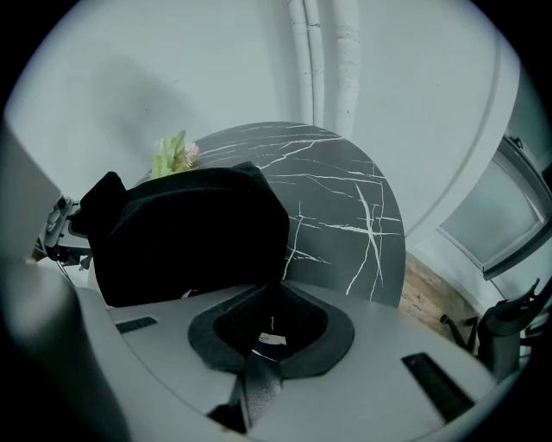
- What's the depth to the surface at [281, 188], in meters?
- Approximately 0.184 m.
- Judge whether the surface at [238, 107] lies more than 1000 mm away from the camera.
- No.
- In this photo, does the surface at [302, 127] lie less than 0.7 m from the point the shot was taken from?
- Yes.
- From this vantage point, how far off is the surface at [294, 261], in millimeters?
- Approximately 118 mm.
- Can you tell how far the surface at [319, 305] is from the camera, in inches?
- Approximately 2.6 in.
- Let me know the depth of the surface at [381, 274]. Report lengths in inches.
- Approximately 3.7 in.
